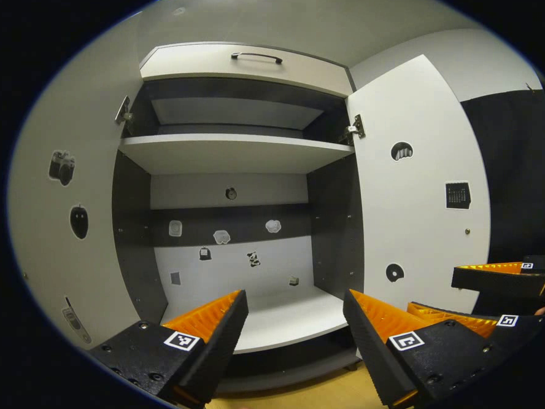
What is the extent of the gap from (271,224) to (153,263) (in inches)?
15.06

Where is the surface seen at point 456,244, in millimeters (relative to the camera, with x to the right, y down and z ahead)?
(247, 63, 173)

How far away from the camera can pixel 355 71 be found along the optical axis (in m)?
0.40

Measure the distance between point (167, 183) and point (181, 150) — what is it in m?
0.25

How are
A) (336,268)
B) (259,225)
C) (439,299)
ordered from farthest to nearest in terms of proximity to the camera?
1. (259,225)
2. (336,268)
3. (439,299)

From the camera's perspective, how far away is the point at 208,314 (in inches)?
4.10

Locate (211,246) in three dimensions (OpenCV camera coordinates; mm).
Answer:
(-184, 140, 553)

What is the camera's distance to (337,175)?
1.521ft

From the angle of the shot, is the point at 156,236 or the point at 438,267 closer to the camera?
the point at 438,267

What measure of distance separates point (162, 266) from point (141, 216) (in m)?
0.20

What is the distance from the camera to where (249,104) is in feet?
1.44

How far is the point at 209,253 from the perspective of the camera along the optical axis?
0.55 metres

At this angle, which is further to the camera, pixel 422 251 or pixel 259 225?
pixel 259 225

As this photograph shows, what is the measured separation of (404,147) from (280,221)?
438mm

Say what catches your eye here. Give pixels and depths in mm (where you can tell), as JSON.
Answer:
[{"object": "back panel", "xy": [235, 271], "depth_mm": 566}, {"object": "white shoe cabinet", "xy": [235, 151], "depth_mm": 374}, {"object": "dark handle", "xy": [256, 56]}]

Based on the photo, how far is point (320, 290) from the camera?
0.56 meters

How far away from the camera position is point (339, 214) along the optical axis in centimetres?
46.9

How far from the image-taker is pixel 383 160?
1.005 feet
